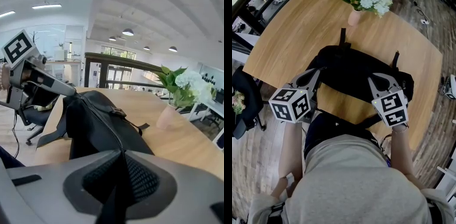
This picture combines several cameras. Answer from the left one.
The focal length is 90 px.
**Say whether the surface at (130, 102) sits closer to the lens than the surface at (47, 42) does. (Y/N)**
Y

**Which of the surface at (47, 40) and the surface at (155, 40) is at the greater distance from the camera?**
surface at (155, 40)

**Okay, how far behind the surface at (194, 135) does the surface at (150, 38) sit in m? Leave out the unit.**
4.09

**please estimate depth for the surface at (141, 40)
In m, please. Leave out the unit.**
4.65

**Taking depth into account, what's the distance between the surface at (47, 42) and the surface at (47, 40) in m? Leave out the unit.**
0.12

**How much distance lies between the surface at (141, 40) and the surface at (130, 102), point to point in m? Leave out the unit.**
6.35

